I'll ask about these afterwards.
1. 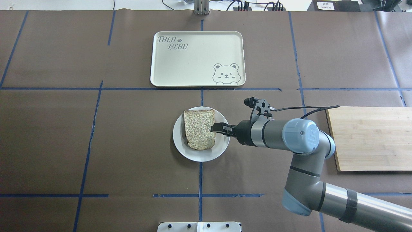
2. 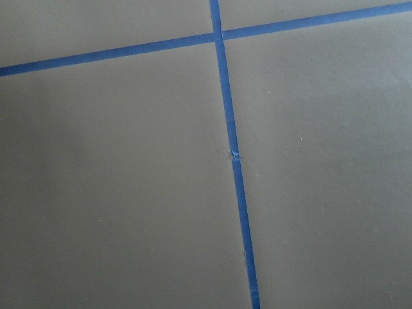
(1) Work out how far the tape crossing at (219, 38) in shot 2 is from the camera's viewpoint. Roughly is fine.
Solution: around 327 millimetres
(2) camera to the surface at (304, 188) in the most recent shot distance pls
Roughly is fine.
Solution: around 344 millimetres
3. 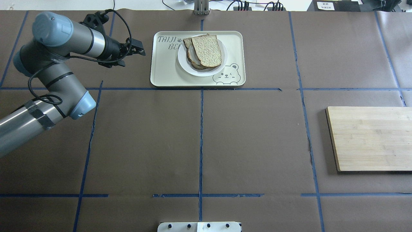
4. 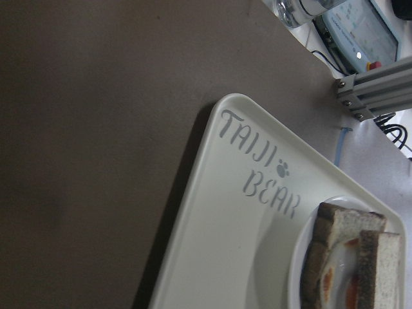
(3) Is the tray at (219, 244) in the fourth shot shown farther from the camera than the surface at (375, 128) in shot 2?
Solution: nope
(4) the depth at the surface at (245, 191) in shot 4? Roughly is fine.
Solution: around 288 millimetres
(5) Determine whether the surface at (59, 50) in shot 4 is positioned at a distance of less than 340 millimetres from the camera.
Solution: yep
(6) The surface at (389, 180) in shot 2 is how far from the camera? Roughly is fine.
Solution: around 341 millimetres
